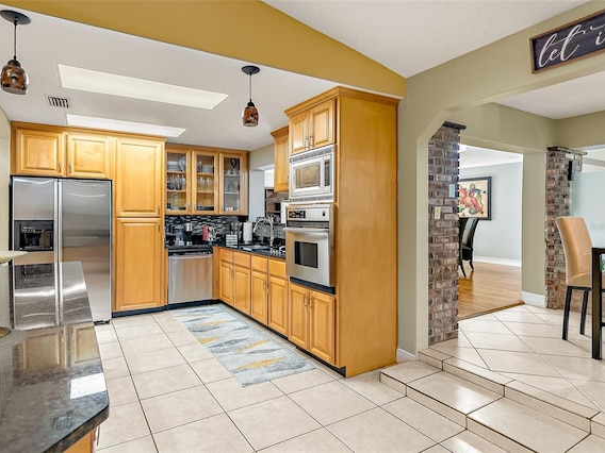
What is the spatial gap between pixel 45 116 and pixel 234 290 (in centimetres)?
286

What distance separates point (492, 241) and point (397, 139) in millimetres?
6746

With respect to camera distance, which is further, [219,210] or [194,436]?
[219,210]

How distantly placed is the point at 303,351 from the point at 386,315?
2.88 feet

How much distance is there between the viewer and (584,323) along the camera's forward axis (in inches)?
144

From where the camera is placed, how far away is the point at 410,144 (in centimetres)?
314

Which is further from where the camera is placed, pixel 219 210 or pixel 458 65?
pixel 219 210

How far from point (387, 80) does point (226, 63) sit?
4.51 ft

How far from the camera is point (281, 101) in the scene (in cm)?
324

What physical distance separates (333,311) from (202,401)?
3.91 ft

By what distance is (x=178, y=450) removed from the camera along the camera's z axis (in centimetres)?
202

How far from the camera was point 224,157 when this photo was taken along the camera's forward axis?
18.1 ft

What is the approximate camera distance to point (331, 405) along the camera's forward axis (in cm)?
254

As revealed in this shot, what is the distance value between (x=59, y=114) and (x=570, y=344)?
533 cm

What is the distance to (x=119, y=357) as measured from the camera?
3.29 meters

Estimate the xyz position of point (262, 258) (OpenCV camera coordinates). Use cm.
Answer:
(-45, 36, 403)

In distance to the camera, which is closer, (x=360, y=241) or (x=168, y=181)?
(x=360, y=241)

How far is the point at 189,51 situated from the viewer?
7.35 feet

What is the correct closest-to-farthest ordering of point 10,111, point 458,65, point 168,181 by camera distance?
1. point 458,65
2. point 10,111
3. point 168,181

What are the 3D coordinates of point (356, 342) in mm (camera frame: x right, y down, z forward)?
(443, 966, 3035)

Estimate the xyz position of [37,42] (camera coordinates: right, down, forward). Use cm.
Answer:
(-159, -111, 212)

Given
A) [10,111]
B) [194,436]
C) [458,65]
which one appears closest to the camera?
[194,436]

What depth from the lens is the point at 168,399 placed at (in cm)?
257
